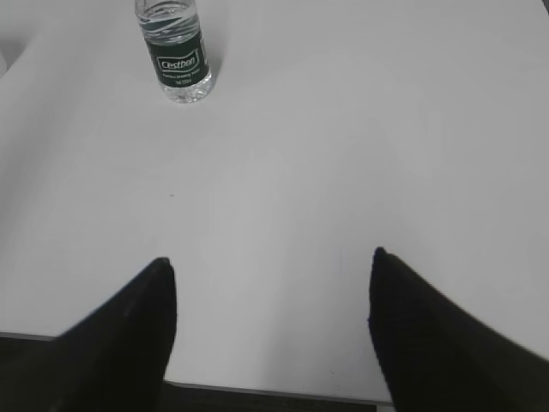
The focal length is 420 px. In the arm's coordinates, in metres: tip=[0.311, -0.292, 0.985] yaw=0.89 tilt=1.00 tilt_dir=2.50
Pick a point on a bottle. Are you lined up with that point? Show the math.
Bottle: at (170, 25)
Going straight down, the gripper lands at: (284, 389)
Error right in the image ≈ -0.101 m
Error up in the image ≈ 0.314 m
Image right, in the arm's axes = (cos(yaw), sin(yaw)) = (cos(0.89), sin(0.89)) = (0.629, 0.777)
Image up, in the arm's axes = (-sin(yaw), cos(yaw)) = (-0.777, 0.629)
Move = error right × image right + error up × image up = -0.101 × (0.629, 0.777) + 0.314 × (-0.777, 0.629) = (-0.308, 0.119) m
Target = tip + move = (0.311, -0.292) + (-0.308, 0.119) = (0.003, -0.173) m
Length of the move = √((-0.308)² + 0.119²) = 0.330 m
Lined up (within 0.02 m)? 0.330 ≥ 0.02, so no
